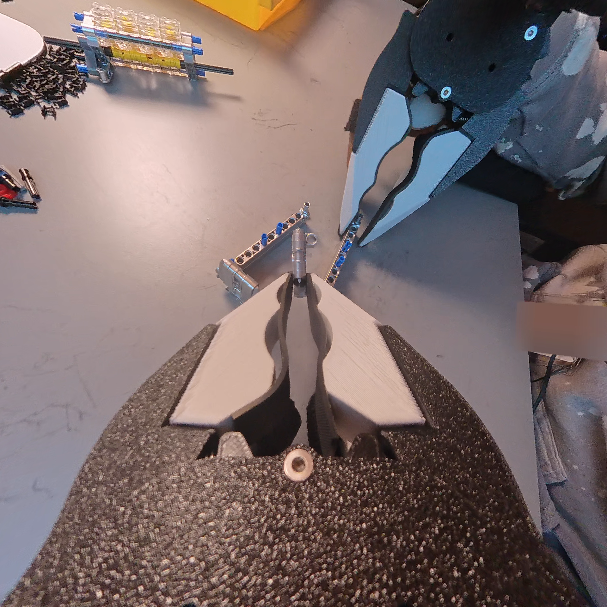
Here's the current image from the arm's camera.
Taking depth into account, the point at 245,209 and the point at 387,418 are 20.4 cm apart.
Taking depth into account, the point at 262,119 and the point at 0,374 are 28.8 cm apart.
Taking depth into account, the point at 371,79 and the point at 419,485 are 21.2 cm apart.
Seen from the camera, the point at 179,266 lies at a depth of 18.9 cm.
